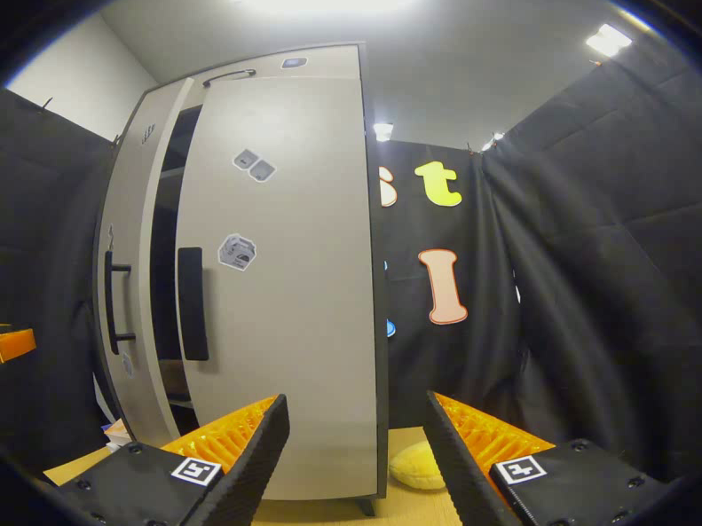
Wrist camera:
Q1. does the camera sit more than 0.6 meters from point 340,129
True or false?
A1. false

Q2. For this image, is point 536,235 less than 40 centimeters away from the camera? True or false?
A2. false

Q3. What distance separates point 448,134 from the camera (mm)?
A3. 1358

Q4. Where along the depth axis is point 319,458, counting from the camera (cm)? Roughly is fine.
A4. 28

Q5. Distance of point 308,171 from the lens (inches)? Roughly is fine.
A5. 13

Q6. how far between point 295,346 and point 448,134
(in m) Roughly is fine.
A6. 1.52

